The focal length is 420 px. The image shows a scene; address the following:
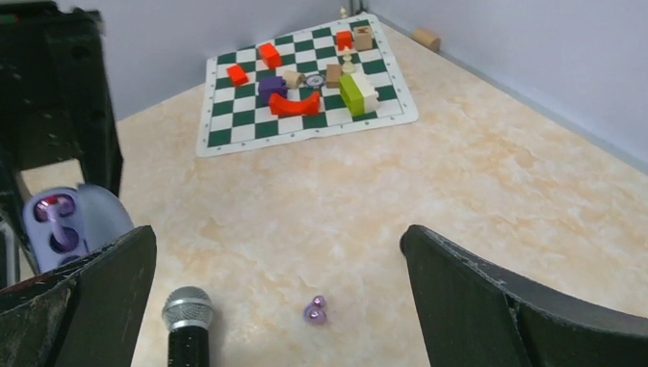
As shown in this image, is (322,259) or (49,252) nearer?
(49,252)

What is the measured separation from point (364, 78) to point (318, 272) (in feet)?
1.04

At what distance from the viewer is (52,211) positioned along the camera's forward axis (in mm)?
177

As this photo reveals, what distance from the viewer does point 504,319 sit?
0.283ft

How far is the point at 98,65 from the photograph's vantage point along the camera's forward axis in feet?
0.61

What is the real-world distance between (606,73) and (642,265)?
0.23 meters

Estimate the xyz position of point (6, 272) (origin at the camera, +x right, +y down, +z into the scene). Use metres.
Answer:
(-0.411, 0.115, 0.505)

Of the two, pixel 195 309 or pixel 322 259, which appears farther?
pixel 322 259

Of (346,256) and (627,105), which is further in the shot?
(627,105)

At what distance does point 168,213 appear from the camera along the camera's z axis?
0.55 meters

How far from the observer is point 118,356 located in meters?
0.11

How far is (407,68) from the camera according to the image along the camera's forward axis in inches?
27.41

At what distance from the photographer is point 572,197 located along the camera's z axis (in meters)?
0.49

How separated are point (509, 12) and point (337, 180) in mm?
336

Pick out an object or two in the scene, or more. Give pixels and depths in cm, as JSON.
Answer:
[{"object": "case", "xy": [67, 222], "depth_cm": 18.1}]

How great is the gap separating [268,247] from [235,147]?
7.46 inches

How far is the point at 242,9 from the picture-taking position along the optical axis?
2.522 ft

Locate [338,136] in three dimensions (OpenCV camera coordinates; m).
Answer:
(0.020, -0.068, 0.607)
